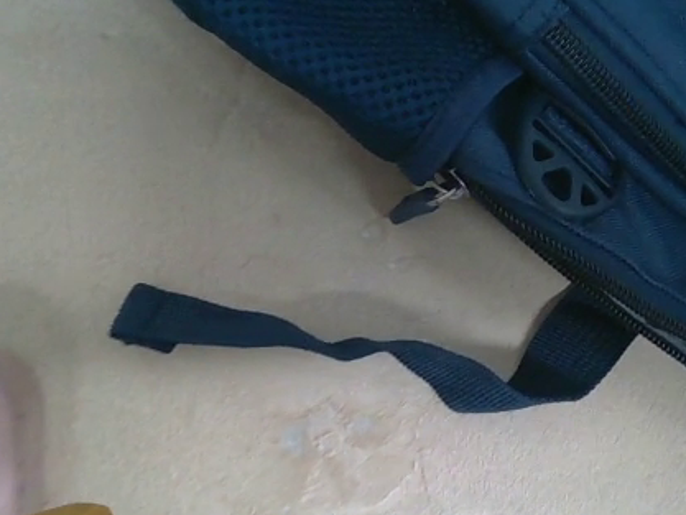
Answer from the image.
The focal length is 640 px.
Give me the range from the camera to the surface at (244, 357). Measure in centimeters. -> 17.7
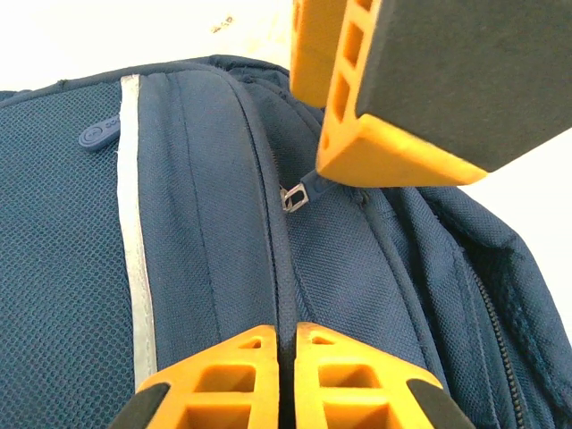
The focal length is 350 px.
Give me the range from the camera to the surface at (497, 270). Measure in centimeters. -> 13.3
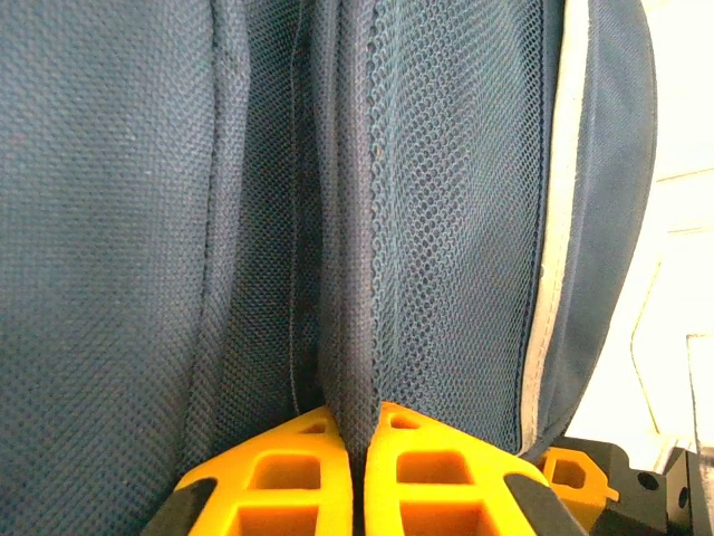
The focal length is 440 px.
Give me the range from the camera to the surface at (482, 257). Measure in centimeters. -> 10.1
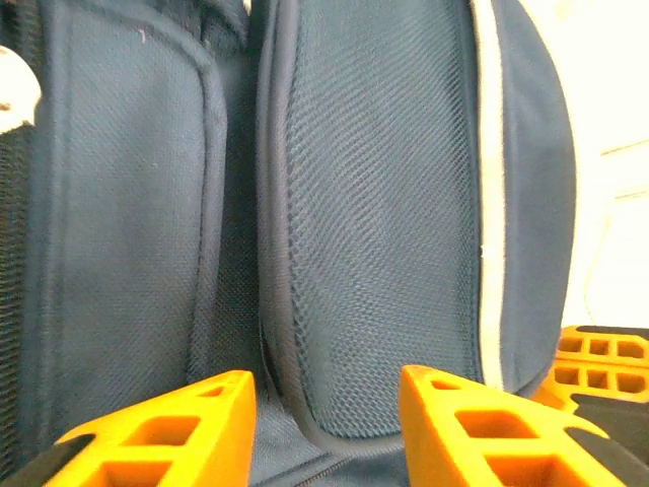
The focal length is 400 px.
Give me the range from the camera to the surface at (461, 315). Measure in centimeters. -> 14.9
